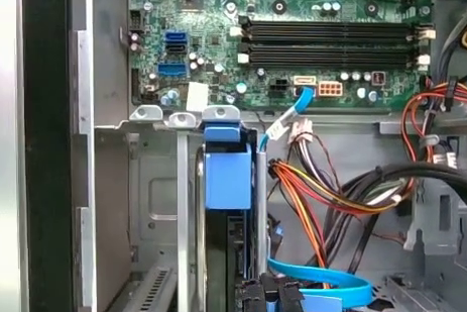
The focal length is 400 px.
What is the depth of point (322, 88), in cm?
31.8
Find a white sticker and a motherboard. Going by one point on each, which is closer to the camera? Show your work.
White sticker: pixel (198, 90), depth ≈ 27.3 cm
Motherboard: pixel (252, 9), depth ≈ 31.9 cm
Depths: 27.3 < 31.9
Answer: white sticker
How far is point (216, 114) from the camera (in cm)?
18.2
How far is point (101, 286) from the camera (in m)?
0.24
